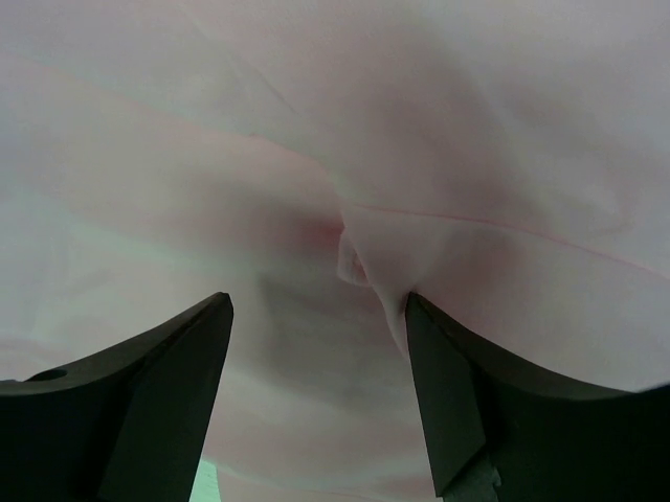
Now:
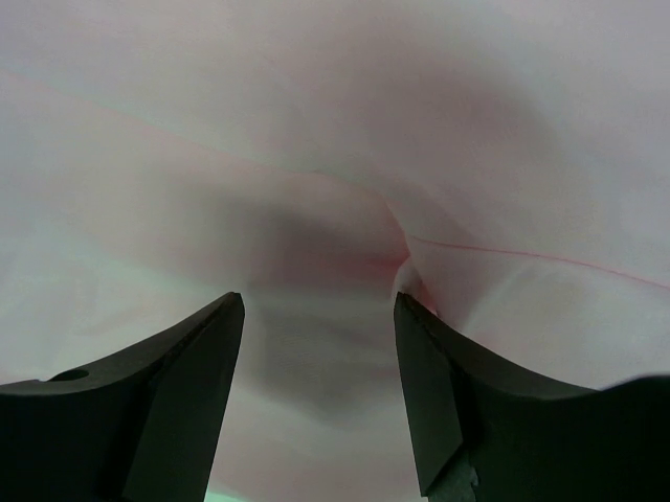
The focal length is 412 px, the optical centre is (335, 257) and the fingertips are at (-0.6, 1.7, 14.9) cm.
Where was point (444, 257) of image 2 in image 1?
[377, 221]
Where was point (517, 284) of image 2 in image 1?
[446, 247]
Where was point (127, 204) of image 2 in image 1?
[100, 171]
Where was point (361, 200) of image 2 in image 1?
[297, 164]
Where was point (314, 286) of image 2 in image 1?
[264, 250]
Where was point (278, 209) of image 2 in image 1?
[226, 174]
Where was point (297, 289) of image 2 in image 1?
[249, 254]
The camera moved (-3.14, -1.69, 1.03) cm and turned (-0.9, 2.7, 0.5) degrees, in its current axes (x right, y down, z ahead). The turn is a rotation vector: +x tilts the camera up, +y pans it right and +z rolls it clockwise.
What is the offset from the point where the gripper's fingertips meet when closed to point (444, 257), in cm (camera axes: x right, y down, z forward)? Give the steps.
Same point in image 1: (377, 221)
Lens distortion: small
Corrected for the turn = (377, 221) rotated by (0.9, -2.7, -0.5) degrees = (357, 214)
Parallax in x = 357 - 444 = -87 px
Pixels from centre = 357 - 335 = 22 px
Depth = (focal length · move right - pixels from centre · move ahead) / parallax = (412 · (-3.14) - 22 · 1.03) / (-87) = (-1293.68 - 22.66) / (-87) = -1316.34 / (-87) = 15.1 cm
Right of the camera = (x - centre x) · depth / focal length = (444 - 335) · 15.1 / 412 = 4.0 cm
Down from the camera = (y - centre y) · depth / focal length = (257 - 257) · 15.1 / 412 = 0.0 cm
Offset = (right, down, depth) - fingertips = (4.0, 0.0, 15.1) - (-0.6, 1.7, 14.9) = (4.6, -1.7, 0.2) cm
Would closing now pinch that exact spot? maybe
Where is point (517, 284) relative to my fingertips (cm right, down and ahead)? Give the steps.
Same point in image 1: (446, 247)
Lens distortion: small
Corrected for the turn = (446, 247) rotated by (0.9, -2.7, -0.5) degrees = (425, 240)
Parallax in x = 425 - 517 = -92 px
Pixels from centre = 425 - 335 = 90 px
Depth = (focal length · move right - pixels from centre · move ahead) / parallax = (412 · (-3.14) - 90 · 1.03) / (-92) = (-1293.68 - 92.7) / (-92) = -1386.38 / (-92) = 15.1 cm
Right of the camera = (x - centre x) · depth / focal length = (517 - 335) · 15.1 / 412 = 6.7 cm
Down from the camera = (y - centre y) · depth / focal length = (284 - 257) · 15.1 / 412 = 1.0 cm
Offset = (right, down, depth) - fingertips = (6.7, 1.0, 15.1) - (-0.6, 1.7, 14.9) = (7.3, -0.7, 0.2) cm
Would closing now pinch that exact spot? no
